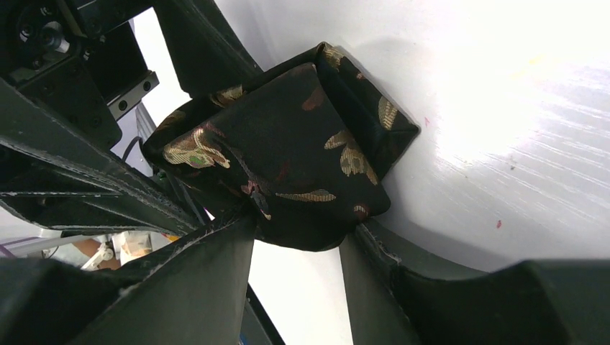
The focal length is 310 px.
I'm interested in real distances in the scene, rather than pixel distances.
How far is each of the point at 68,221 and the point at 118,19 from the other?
99 mm

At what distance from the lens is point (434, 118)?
0.355ft

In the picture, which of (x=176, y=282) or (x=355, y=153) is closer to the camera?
(x=176, y=282)

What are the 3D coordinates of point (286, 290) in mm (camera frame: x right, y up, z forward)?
(-12, -87, 226)

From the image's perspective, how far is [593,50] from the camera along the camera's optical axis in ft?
0.24

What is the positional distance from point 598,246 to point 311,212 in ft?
0.27

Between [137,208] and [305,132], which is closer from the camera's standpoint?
[305,132]

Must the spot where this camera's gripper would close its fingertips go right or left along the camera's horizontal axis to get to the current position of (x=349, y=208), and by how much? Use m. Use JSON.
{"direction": "right", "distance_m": 0.020}

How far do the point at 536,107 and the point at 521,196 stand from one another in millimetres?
26

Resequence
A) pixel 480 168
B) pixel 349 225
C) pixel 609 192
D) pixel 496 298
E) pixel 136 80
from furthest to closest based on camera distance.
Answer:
1. pixel 136 80
2. pixel 349 225
3. pixel 480 168
4. pixel 609 192
5. pixel 496 298

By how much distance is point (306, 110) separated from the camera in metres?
0.11

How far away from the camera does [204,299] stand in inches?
2.91

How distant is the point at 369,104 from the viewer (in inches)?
4.68

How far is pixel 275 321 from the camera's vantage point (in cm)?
25.2

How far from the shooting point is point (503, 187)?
0.306 feet

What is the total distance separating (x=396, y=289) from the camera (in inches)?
2.56

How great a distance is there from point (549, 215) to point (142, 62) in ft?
0.68

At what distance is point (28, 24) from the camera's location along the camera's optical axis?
0.398 feet

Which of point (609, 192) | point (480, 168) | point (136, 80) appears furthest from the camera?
point (136, 80)

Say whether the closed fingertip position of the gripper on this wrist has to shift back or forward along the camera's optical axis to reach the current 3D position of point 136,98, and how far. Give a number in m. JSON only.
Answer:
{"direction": "forward", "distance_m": 0.031}

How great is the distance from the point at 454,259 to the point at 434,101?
56mm

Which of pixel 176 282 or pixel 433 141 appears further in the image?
pixel 433 141

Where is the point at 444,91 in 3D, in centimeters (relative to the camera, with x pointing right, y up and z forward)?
(4.8, 2.7, 10.3)

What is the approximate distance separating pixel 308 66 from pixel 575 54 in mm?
76

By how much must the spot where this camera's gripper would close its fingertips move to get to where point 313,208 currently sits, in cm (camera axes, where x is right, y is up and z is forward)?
(0.6, 0.4, -3.3)

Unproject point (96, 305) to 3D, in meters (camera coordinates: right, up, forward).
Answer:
(-0.027, -0.017, 0.040)

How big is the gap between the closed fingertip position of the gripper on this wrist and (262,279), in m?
0.14
